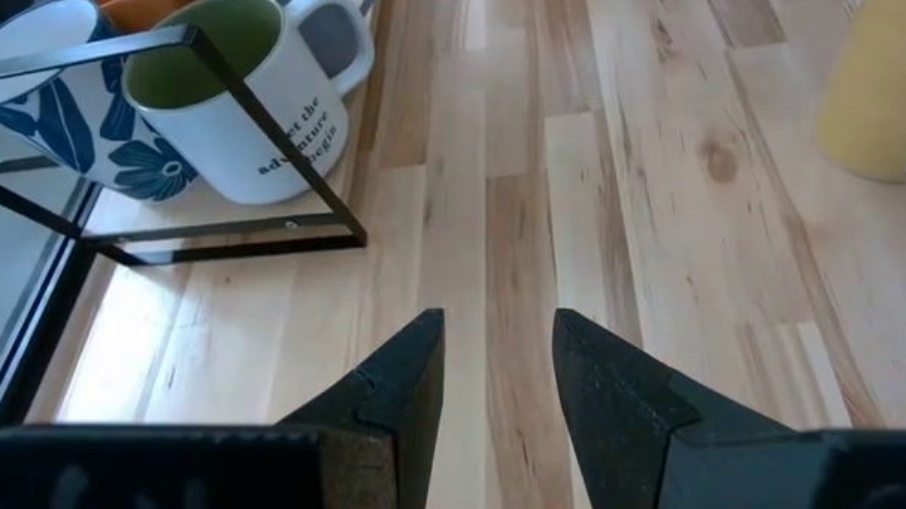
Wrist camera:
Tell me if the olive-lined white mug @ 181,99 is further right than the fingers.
no
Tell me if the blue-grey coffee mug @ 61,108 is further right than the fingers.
no
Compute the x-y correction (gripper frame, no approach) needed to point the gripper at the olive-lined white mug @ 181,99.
The gripper should go 158mm left and 43mm up.
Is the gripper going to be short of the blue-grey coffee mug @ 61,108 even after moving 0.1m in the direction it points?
yes
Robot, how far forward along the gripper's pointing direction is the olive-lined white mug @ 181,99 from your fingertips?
166mm or so.
